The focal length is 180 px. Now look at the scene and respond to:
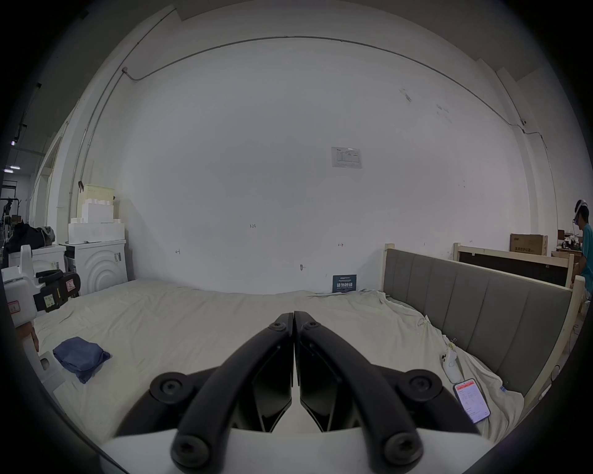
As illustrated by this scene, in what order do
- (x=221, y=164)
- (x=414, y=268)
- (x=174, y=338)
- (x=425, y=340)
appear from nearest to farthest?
(x=425, y=340) < (x=174, y=338) < (x=414, y=268) < (x=221, y=164)

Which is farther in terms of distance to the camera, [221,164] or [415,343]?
[221,164]

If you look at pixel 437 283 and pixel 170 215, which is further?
pixel 170 215

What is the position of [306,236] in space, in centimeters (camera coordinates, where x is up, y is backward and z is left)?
(0.6, -118.6, -6.4)

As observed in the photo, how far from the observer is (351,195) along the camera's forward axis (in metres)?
1.18

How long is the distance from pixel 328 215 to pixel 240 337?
0.91 m

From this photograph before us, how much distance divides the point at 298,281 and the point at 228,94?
5.429ft

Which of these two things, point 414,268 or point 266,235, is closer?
point 414,268

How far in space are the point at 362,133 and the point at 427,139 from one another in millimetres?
693

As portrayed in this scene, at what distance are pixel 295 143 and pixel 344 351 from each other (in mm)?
1311

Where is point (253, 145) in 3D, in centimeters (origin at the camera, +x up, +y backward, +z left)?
(67.4, -115.0, 31.7)

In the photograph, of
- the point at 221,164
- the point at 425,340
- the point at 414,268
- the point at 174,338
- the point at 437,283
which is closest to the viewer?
the point at 425,340

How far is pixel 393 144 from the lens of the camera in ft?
3.81

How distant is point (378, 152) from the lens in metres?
1.17

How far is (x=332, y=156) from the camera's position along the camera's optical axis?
116.5cm

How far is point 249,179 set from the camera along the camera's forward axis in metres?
1.16

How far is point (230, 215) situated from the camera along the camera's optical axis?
117.2 cm

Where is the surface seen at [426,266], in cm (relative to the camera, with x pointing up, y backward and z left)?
(-13.4, -66.3, -59.4)

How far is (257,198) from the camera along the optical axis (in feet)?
3.84

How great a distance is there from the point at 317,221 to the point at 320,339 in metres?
1.13

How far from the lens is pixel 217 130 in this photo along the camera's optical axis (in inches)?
44.67

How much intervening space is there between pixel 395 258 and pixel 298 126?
1143 millimetres

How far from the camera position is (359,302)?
927mm
